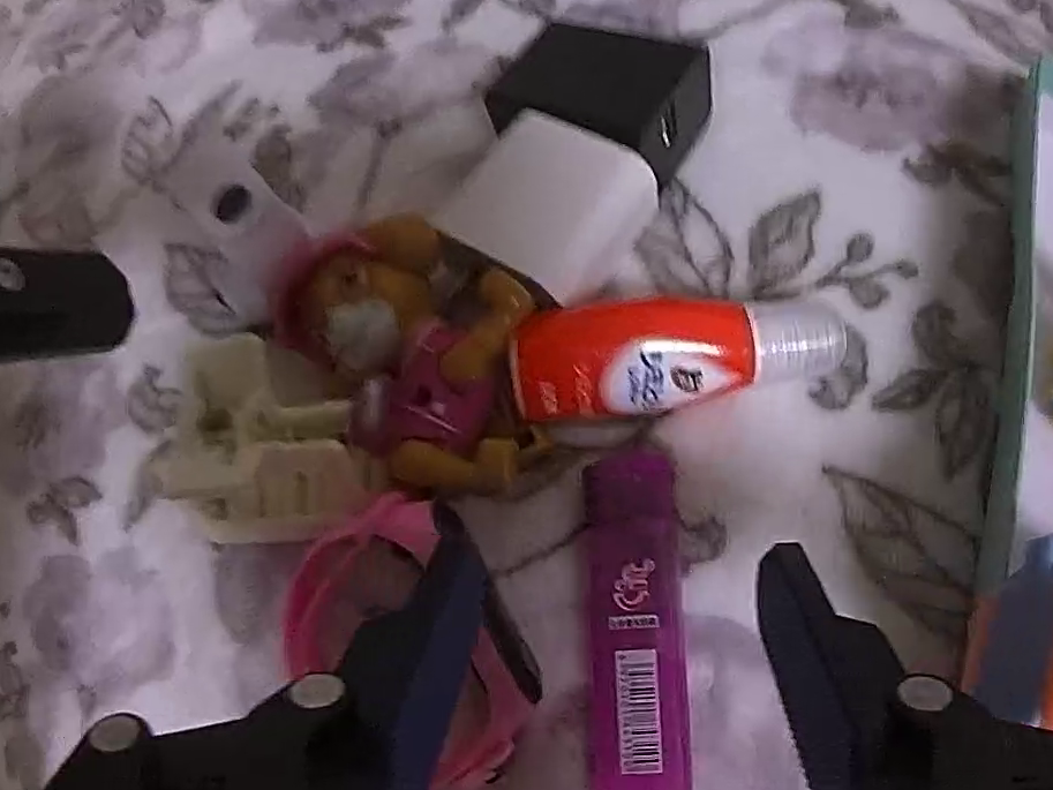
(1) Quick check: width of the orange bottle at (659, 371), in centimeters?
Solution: I'd say 2.3 cm.
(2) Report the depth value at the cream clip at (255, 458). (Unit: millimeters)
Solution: Maybe 125 mm.
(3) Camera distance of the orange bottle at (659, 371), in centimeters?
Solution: About 15.0 cm from the camera.
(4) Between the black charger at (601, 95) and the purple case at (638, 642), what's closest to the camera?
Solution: The purple case sits closer.
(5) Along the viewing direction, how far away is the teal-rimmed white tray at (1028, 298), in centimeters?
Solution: That's 14.0 cm.
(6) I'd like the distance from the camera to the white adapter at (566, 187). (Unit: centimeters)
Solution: The camera is 16.4 cm from the white adapter at (566, 187).
